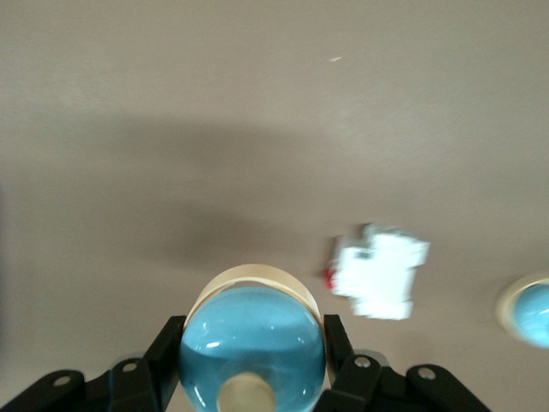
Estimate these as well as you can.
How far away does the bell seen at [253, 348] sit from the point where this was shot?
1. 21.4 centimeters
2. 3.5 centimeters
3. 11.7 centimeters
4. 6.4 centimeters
3.
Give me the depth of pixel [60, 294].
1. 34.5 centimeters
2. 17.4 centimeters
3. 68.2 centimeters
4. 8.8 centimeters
1.
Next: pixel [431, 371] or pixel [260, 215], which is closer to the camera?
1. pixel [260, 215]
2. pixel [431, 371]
2.
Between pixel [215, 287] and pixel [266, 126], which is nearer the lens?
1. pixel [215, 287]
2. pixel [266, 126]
1.
